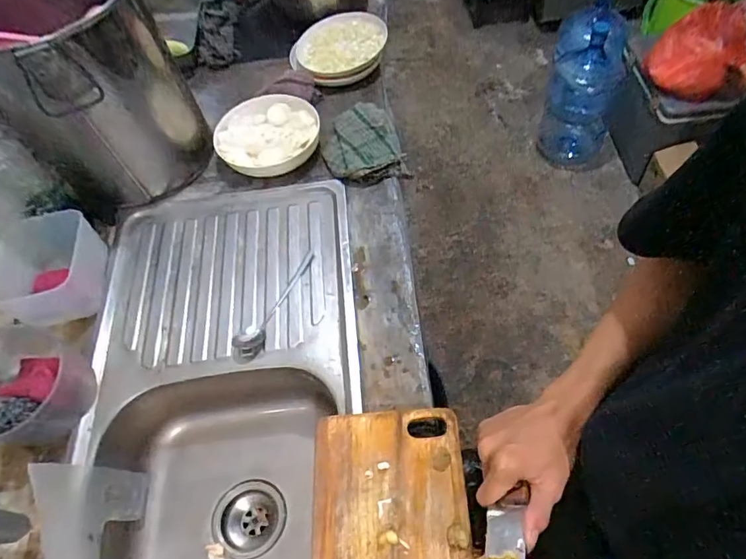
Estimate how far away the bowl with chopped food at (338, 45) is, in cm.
90.9
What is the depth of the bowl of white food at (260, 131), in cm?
83.3
